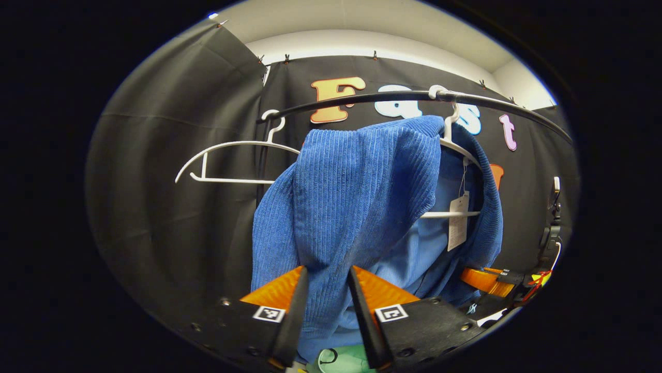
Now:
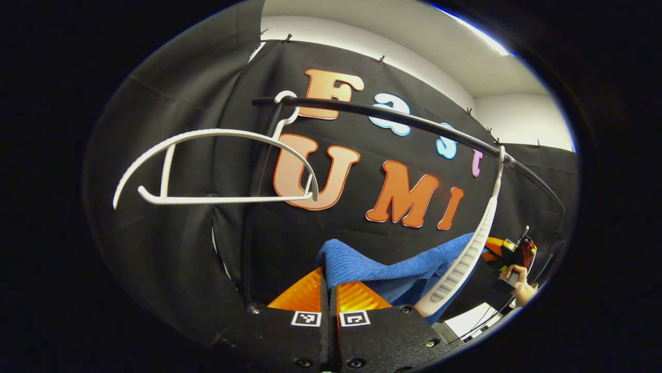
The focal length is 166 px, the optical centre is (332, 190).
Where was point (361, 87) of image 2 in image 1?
[362, 85]
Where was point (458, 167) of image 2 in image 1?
[489, 142]
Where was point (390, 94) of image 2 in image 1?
[393, 84]
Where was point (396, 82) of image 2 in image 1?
[396, 72]
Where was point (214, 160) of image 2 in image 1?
[256, 170]
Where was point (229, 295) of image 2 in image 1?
hidden
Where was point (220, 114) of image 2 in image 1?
[253, 135]
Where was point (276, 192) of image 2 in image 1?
hidden
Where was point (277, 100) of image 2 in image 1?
[264, 118]
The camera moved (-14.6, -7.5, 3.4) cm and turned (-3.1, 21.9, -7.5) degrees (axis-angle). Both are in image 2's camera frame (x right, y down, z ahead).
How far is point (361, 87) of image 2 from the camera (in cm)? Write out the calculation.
Same point in image 1: (362, 85)
Lens distortion: too large to triangulate
Depth by eye ≈ 59.6 cm
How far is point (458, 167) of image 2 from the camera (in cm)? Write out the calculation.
Same point in image 1: (489, 142)
Lens distortion: too large to triangulate
Depth by eye ≈ 74.9 cm
